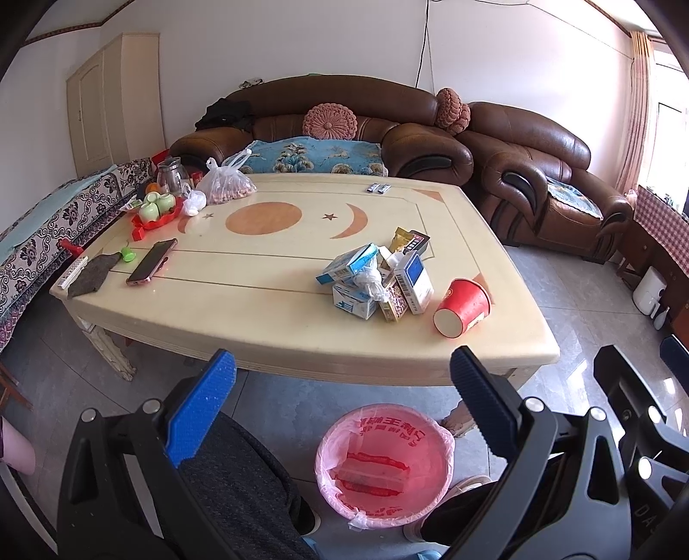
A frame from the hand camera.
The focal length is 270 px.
From this vantage point, how far off is the phone at (152, 261)?
(a) 0.241 m (b) 0.491 m (c) 1.001 m (d) 2.041 m
Answer: (b)
Depth ordering question: the red paper cup at (463, 306) in front of the plastic bag at (226, 188) relative to the camera?
(a) No (b) Yes
Answer: (b)
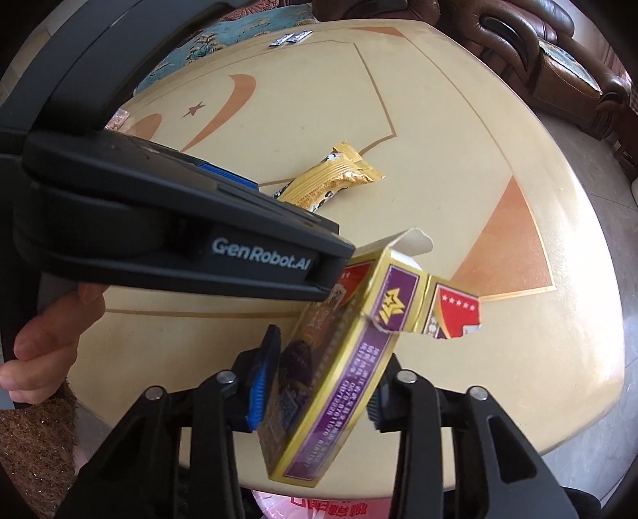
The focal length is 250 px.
From this vantage point, how far off is the wrapper at (331, 180)?
(a) 0.084 m (b) 0.137 m (c) 0.223 m (d) 0.362 m
Answer: (b)
Depth ordering question: point (304, 354) in front of point (426, 365) relative to the camera?
(a) No (b) Yes
Answer: (b)
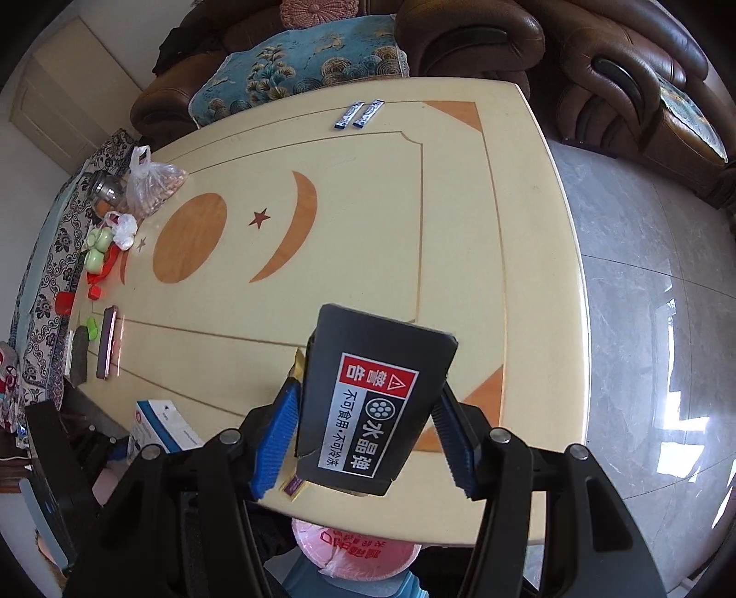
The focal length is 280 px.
From this vantage point, how far off is point (514, 226)?
(a) 0.443 m (b) 0.156 m (c) 0.313 m (d) 0.221 m
Answer: (c)
Depth ordering question: the pink-lined bin at (359, 552) in front of the black box at (372, 400) relative to the camera?
(a) No (b) Yes
Answer: (a)
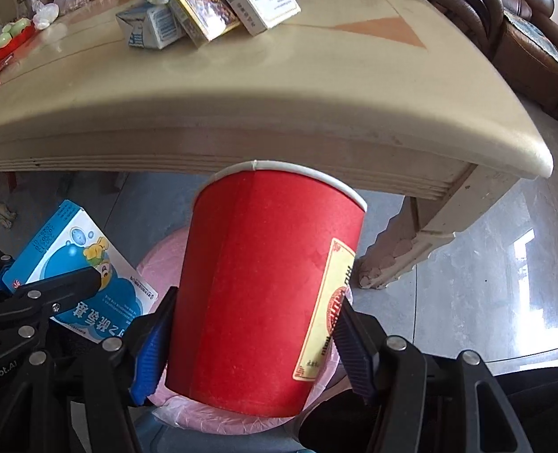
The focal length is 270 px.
From this vantage point, how far off is point (316, 165)?
(a) 0.460 m (b) 0.224 m (c) 0.945 m (d) 1.943 m
Answer: (b)
Depth ordering question: the red cup at (257, 294) in front of point (209, 412) relative to the camera?
(a) No (b) Yes
Answer: (b)
